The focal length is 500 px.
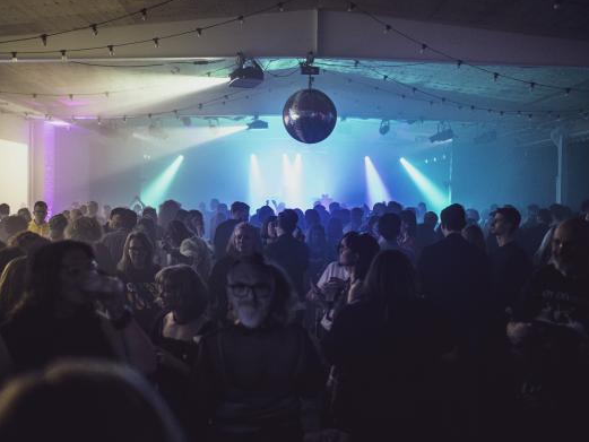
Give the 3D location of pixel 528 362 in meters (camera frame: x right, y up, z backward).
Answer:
(1.24, -0.75, -2.66)

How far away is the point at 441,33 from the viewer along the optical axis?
7074 millimetres

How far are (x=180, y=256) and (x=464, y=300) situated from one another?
2745mm

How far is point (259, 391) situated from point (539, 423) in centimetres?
154

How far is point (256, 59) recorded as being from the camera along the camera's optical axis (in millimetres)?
7640

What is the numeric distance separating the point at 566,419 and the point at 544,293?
2.12 feet

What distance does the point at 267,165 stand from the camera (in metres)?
24.3

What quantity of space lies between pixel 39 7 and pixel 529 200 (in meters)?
15.2

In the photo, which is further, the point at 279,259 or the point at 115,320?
the point at 279,259

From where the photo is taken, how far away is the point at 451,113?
12628 millimetres

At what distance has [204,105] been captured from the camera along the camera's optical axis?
470 inches

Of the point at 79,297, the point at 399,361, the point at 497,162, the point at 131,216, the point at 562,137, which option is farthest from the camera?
the point at 497,162

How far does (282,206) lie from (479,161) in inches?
322

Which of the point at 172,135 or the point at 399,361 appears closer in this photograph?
the point at 399,361

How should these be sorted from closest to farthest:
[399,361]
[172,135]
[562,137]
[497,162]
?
[399,361], [562,137], [497,162], [172,135]

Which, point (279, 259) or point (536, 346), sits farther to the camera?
point (279, 259)

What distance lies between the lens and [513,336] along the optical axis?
268cm

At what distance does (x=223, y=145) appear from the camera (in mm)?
23824

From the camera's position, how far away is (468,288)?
4203 mm

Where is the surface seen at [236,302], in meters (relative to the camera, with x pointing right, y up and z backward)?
(-0.26, -0.37, -2.26)

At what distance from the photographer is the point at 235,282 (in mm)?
2287

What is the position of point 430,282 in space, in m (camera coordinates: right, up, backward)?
(1.17, -0.53, -4.31)

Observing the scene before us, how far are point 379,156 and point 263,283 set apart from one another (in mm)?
22938
